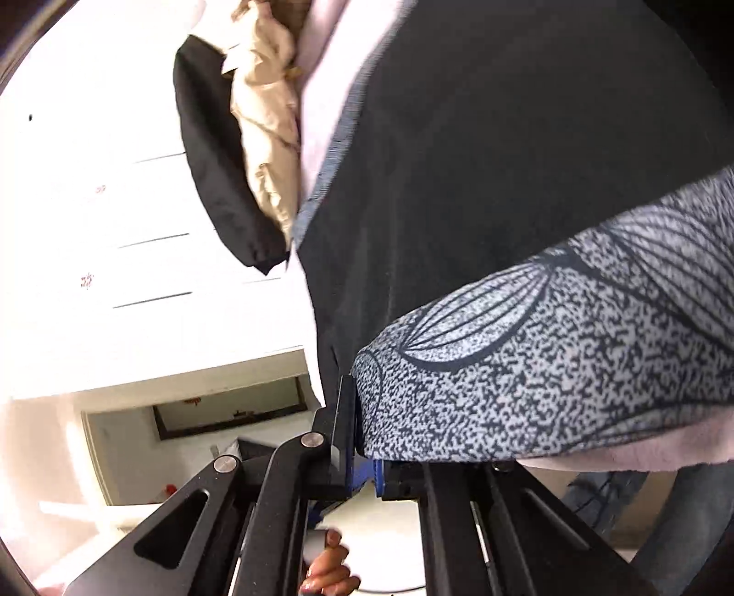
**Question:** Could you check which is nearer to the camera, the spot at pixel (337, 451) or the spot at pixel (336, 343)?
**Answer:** the spot at pixel (337, 451)

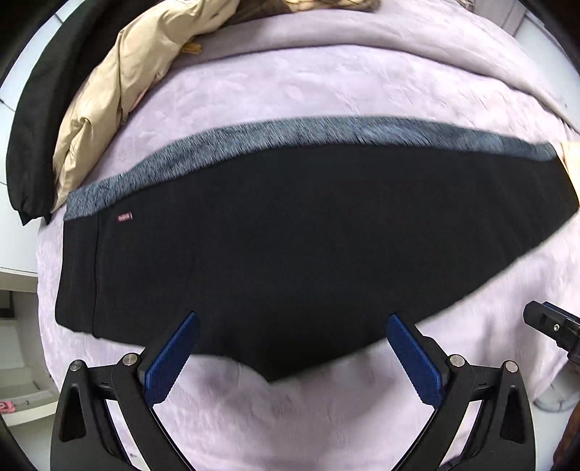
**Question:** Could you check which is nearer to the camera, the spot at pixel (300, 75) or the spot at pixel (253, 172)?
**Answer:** the spot at pixel (253, 172)

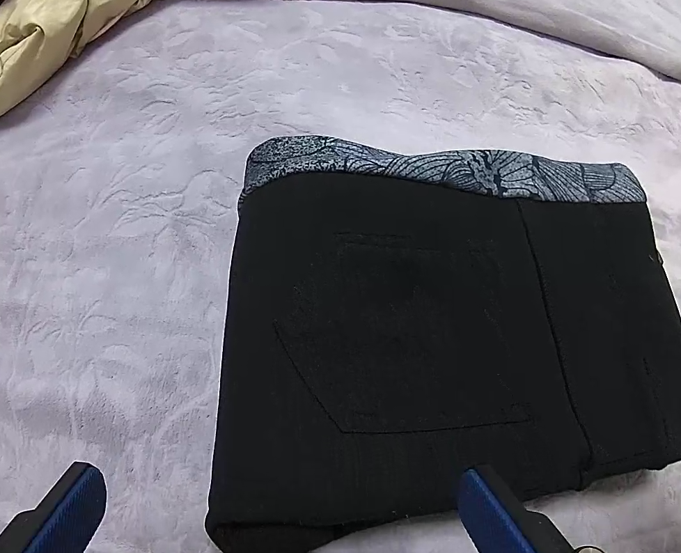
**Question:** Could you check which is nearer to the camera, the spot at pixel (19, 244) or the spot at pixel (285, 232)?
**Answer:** the spot at pixel (285, 232)

